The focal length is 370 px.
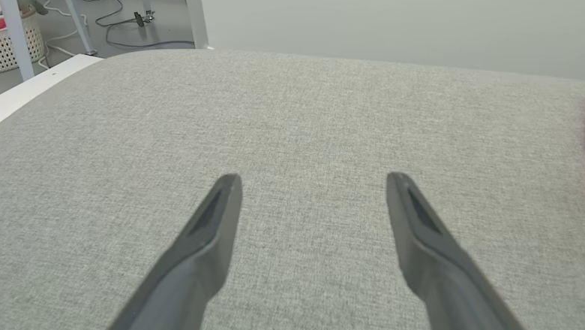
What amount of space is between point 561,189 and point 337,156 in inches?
5.29

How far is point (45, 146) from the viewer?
0.269 metres

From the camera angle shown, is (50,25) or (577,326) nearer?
(577,326)

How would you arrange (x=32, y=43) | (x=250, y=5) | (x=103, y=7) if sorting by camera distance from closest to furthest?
(x=250, y=5) → (x=32, y=43) → (x=103, y=7)

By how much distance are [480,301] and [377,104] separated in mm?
235

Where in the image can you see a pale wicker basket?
(0, 40)

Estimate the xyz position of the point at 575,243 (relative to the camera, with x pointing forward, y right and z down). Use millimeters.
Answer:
(183, 146, 40)

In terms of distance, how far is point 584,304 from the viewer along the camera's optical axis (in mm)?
159

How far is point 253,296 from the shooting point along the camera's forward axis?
0.555 ft

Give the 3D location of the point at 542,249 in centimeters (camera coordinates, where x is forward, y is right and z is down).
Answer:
(18.0, 12.6, 4.2)

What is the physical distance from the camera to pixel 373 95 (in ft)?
0.982

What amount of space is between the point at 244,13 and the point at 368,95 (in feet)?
1.307

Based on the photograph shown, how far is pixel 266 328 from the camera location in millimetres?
158

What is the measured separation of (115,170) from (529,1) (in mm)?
557

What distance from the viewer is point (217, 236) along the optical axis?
0.080 m

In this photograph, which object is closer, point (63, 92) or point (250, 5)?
point (63, 92)

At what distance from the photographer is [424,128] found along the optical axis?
0.260 m

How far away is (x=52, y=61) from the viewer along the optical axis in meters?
1.202
